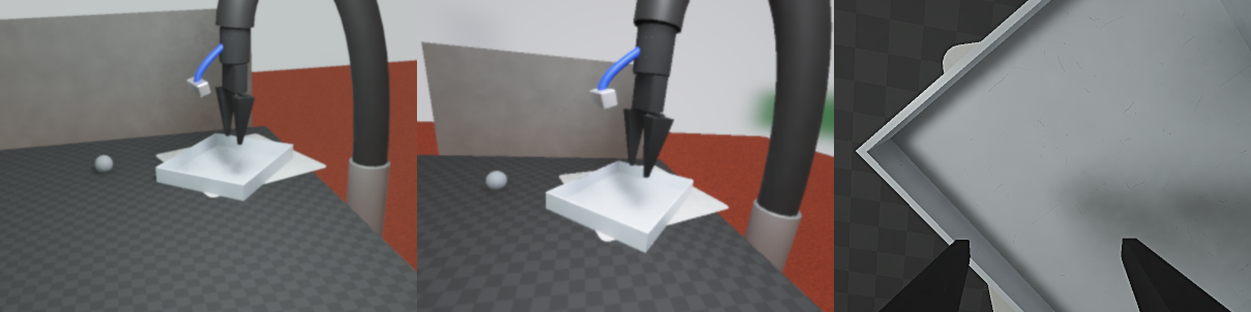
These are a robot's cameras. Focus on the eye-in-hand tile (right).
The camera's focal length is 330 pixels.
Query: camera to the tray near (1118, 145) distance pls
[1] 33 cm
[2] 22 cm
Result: [2]
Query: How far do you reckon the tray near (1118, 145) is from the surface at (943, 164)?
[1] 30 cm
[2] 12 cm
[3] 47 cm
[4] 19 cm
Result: [2]
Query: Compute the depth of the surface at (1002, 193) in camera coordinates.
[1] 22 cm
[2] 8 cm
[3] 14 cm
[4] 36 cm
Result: [1]
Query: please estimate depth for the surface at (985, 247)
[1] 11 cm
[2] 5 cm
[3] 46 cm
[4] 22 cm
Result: [4]
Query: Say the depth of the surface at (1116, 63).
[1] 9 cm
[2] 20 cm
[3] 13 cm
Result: [2]
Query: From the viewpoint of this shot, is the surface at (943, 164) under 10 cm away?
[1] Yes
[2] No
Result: [2]
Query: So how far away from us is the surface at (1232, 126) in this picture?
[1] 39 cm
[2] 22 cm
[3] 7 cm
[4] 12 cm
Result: [2]
